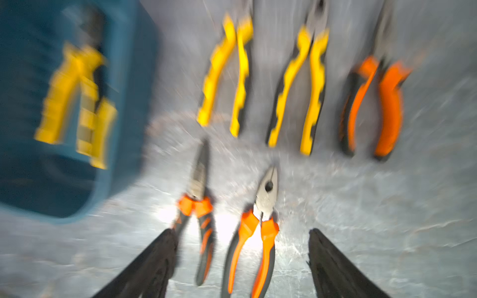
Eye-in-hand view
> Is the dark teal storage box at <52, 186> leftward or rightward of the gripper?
left
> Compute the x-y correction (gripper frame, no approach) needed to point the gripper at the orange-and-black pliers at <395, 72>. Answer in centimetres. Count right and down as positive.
(16.0, -7.3)
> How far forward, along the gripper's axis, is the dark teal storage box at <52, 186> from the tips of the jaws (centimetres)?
9.9
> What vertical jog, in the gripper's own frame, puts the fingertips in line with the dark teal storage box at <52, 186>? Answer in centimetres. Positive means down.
4.8
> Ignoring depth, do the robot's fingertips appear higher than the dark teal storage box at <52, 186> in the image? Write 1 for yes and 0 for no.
0
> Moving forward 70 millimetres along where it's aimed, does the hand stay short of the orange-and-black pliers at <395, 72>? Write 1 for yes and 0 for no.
1
